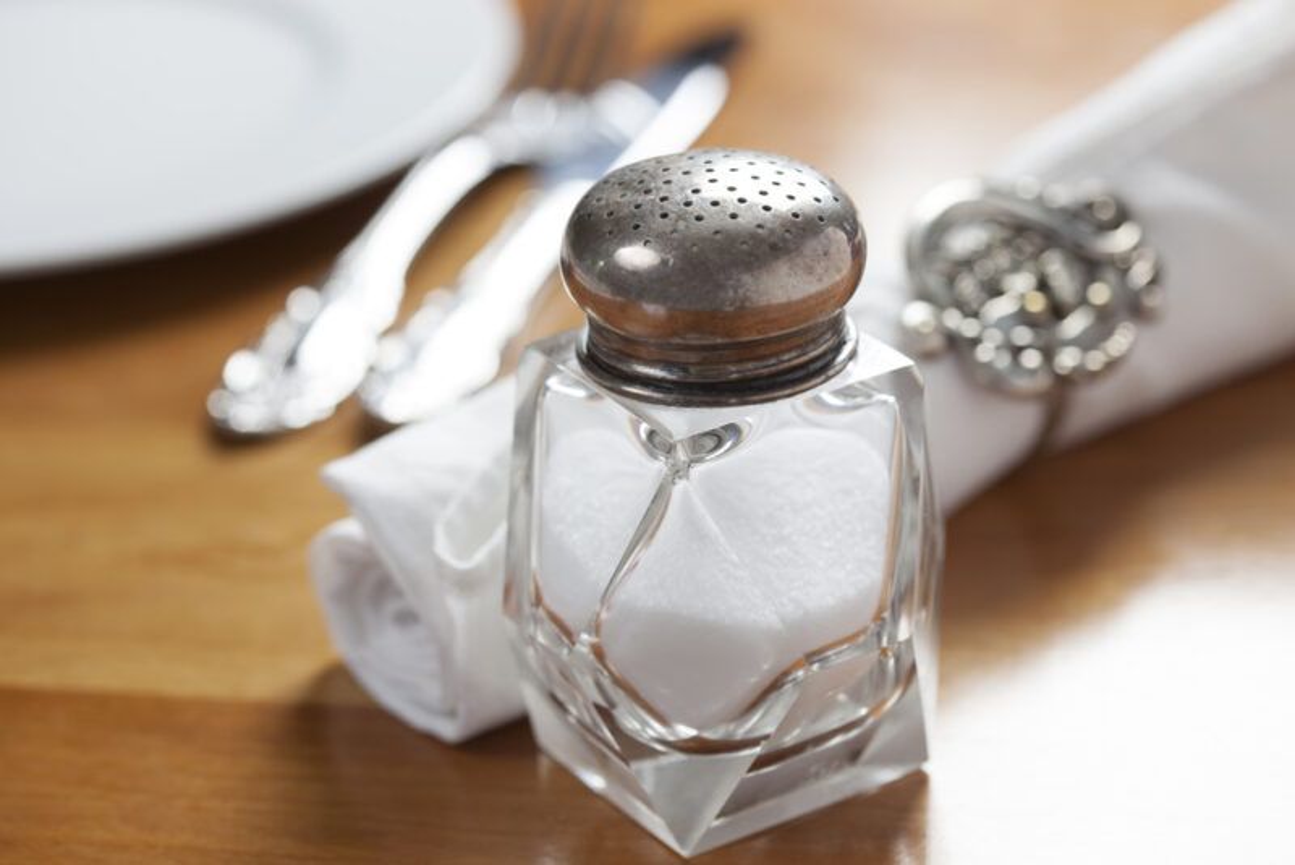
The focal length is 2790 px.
> The metal shaker cap at (714, 276) to the rolled napkin at (424, 569), how far (meters)? Format: JSON
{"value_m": 0.068}
> The silver napkin ring at (1028, 284) to point (470, 695), how far (meters)? Format: JSON
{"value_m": 0.106}
> The shaker neck at (717, 365) to point (1124, 161), how far (meters)? Format: JSON
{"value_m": 0.132}
> Point (1054, 368) to point (999, 407), how far (meters)? Format: JSON
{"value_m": 0.010}
